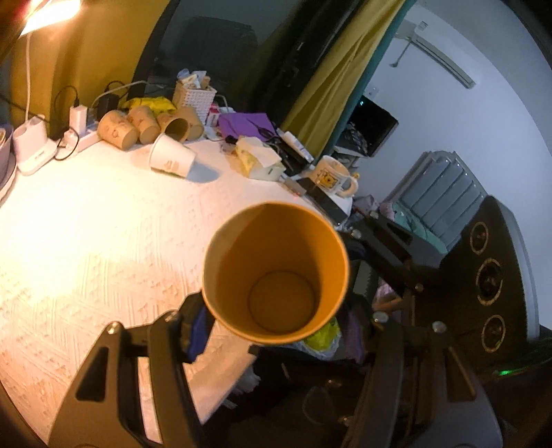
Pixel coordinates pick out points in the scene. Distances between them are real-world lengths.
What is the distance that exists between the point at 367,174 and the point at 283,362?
225.7cm

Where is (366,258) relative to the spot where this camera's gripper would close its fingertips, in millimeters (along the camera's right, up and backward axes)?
(66, 10, -8)

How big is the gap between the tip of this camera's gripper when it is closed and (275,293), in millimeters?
17

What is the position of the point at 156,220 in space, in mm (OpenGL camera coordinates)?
(-182, 4, -290)

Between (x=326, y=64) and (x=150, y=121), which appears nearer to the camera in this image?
(x=150, y=121)

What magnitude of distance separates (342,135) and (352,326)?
166.1cm

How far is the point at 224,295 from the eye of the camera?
0.348 feet

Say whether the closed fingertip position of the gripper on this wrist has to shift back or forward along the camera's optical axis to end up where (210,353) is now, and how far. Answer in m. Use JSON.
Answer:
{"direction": "forward", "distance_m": 0.073}

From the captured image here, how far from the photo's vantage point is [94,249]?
20.4 cm

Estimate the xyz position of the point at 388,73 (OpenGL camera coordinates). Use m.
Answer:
(1.113, 1.447, -1.445)

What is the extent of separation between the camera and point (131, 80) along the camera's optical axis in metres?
0.36

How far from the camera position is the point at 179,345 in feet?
0.21

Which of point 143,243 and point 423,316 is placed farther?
point 143,243

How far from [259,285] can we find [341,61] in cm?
124.4

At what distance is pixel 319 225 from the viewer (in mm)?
107

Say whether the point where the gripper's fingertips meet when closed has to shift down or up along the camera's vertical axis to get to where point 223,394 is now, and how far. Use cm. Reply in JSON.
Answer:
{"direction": "down", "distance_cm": 15.6}

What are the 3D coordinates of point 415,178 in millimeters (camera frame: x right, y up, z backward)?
(1458, 461, -1799)

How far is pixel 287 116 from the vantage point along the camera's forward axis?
1.10 m

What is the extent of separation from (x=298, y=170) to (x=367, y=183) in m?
1.77

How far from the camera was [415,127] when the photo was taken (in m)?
1.59

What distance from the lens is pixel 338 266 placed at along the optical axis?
0.10 metres

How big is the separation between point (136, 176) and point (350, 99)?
1.19m

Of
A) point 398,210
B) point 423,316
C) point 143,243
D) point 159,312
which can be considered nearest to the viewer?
point 423,316

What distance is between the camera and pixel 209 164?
451mm

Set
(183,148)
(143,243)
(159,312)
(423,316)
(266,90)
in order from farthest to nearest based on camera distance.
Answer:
(266,90), (183,148), (143,243), (159,312), (423,316)

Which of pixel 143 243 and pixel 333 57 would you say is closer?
pixel 143 243

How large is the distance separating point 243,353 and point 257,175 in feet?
1.24
